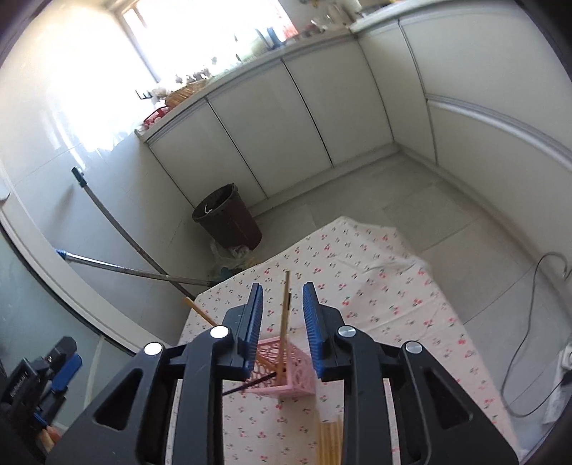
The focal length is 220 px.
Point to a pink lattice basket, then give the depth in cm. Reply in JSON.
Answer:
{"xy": [290, 372], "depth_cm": 23.3}

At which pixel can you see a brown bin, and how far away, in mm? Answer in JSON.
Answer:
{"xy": [227, 218], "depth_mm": 953}

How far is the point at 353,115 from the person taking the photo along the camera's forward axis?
3.188 ft

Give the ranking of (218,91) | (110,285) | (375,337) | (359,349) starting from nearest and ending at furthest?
(359,349) < (375,337) < (110,285) < (218,91)

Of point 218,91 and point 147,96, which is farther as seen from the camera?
point 147,96

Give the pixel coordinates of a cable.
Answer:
(529, 322)

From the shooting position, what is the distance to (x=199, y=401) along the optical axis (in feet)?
0.145

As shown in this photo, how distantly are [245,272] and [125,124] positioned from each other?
0.994 metres

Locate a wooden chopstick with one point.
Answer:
(285,308)

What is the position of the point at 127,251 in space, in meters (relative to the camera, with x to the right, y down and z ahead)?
(-0.546, 0.052, 0.637)

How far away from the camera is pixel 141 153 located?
2.917 ft

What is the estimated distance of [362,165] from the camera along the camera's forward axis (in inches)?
45.89

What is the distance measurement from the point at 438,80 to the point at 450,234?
545mm

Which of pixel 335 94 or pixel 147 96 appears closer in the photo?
pixel 335 94

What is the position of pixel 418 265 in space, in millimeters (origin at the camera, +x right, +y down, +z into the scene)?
(258, 56, 358)

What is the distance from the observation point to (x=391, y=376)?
61mm

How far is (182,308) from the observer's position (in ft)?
2.594

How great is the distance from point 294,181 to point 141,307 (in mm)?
958

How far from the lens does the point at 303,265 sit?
1.597 feet

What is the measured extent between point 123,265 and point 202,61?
4.809ft

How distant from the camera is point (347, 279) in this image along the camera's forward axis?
40.4 cm
